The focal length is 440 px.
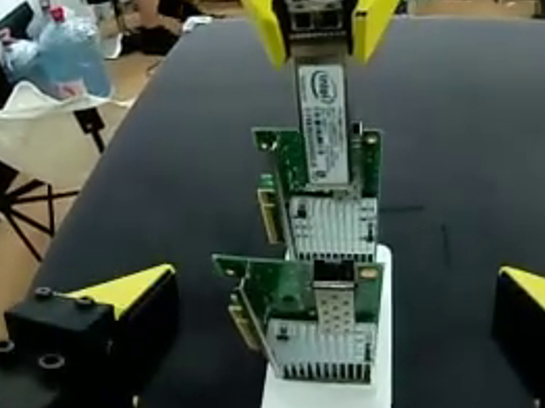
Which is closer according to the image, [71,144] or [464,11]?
[71,144]

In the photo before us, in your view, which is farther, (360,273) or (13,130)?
(13,130)

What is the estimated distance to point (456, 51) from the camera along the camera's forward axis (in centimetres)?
50.8

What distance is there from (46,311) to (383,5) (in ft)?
0.38

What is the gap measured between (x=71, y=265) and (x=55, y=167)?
706 millimetres

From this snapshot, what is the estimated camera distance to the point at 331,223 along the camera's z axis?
25.7 centimetres

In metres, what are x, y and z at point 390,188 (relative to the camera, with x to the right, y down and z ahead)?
(0.104, -0.012, 0.379)

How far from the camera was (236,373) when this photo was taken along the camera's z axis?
28.9 centimetres

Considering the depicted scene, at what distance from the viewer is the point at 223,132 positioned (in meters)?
0.46

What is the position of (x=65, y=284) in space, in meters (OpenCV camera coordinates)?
(-0.181, 0.077, 0.350)

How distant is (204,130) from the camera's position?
46.9 cm

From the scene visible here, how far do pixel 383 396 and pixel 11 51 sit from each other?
1.95 metres

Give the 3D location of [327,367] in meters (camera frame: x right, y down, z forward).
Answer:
(0.029, 0.096, 0.241)

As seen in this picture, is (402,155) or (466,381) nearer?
(466,381)

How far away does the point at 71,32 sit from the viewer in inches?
64.99

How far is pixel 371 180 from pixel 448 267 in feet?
0.45

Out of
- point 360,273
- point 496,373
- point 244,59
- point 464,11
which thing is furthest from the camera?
point 464,11

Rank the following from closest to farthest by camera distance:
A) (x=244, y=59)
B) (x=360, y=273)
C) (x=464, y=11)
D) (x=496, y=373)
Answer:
1. (x=360, y=273)
2. (x=496, y=373)
3. (x=244, y=59)
4. (x=464, y=11)

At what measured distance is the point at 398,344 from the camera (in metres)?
0.28

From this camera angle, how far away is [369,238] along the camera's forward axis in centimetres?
26.0

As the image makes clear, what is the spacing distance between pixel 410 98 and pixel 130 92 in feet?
6.05

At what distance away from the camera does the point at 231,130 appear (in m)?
0.47

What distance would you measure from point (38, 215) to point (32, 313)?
5.442ft
